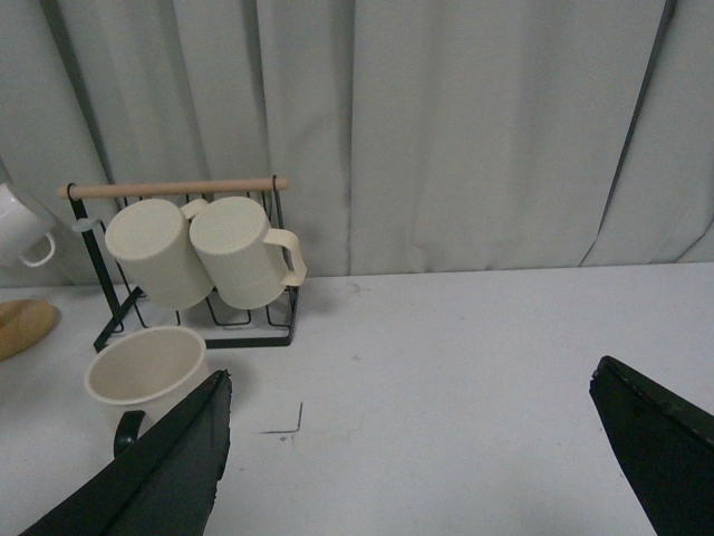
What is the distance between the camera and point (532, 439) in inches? 15.6
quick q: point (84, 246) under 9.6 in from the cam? no
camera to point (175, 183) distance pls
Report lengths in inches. 18.5
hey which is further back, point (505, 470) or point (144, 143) point (144, 143)
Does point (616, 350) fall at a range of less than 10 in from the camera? no
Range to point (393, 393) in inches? 17.6
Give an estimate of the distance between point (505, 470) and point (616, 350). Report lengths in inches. 8.9
